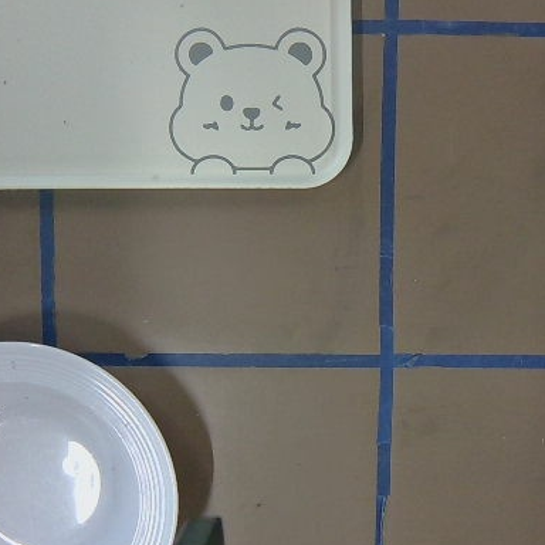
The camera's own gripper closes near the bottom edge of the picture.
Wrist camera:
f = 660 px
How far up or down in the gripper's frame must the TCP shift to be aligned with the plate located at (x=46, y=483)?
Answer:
11.8 cm down
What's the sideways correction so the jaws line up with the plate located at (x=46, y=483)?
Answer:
25.1 cm left
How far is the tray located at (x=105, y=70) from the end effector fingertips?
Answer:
41.9 cm
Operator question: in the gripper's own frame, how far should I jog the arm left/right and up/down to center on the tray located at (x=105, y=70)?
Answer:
19.9 cm left, then 17.8 cm up
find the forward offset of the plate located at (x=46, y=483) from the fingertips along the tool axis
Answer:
31.0 cm
